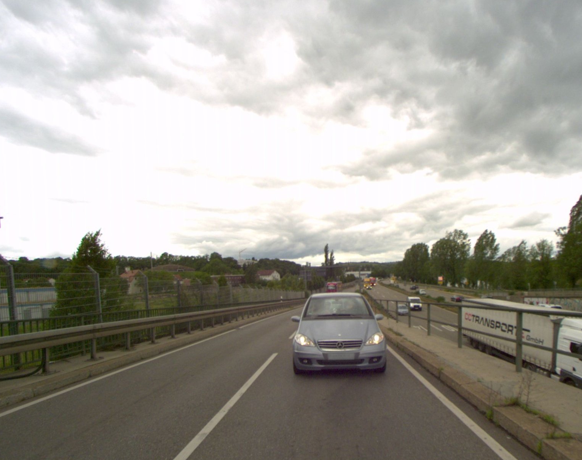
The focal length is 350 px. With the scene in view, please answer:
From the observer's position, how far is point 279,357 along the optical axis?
880cm

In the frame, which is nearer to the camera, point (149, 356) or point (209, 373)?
point (209, 373)

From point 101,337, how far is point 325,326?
5344 mm

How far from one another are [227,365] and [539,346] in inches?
743

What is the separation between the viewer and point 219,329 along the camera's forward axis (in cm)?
1554

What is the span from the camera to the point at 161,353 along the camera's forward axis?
9.61 m

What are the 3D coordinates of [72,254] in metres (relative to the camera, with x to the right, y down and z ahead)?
(-7.60, 0.99, 13.09)

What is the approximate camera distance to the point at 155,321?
34.4 feet

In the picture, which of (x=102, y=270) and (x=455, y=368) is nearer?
(x=455, y=368)

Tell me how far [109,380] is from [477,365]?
7.37m

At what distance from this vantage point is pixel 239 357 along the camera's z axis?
9062 millimetres

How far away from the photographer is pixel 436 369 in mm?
5917

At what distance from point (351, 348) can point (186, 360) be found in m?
5.12

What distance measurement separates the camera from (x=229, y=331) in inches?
617

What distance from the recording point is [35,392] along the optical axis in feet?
19.2

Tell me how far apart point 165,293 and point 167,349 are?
3.62 m

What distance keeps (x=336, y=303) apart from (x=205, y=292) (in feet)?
37.6

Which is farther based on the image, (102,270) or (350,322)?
(102,270)

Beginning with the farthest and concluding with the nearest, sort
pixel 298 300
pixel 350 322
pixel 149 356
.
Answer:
pixel 298 300
pixel 149 356
pixel 350 322

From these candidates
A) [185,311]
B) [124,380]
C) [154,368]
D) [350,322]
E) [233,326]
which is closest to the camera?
[350,322]

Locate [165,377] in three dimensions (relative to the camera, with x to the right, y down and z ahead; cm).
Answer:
(-263, 309, 711)

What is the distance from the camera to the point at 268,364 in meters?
7.89

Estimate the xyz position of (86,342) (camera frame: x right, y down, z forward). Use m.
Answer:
(-4.36, 2.44, 7.59)
